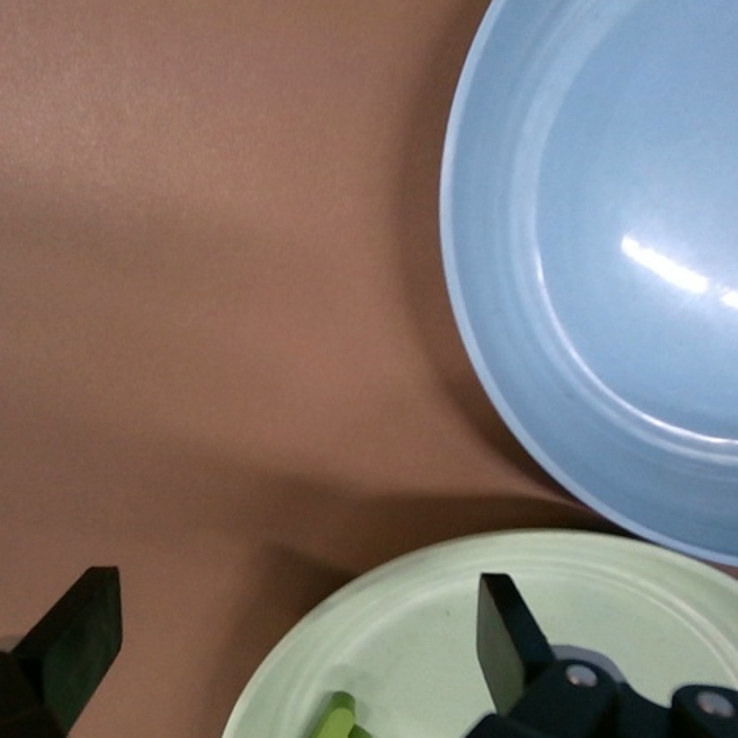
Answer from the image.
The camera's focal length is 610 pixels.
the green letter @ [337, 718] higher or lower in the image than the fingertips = lower
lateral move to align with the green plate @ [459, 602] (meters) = 0.05 to the right
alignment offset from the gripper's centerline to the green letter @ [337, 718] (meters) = 0.01 to the right; 0.05 down
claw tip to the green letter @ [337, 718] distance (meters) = 0.06
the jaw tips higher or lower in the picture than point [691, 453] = lower
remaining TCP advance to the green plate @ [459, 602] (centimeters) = 3
